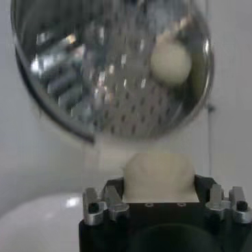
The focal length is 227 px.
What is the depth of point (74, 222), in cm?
43.2
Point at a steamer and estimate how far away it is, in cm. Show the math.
Pixel: (110, 65)
Opposite edges: (20, 72), (213, 72)
Span in pixels = 213 - 20 = 193 px
Real span ~ 28.7 cm
Distance = focal length * real span / span in pixels = 227 * 28.7 / 193 = 33.8 cm
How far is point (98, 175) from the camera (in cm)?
47.6
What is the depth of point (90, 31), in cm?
36.7
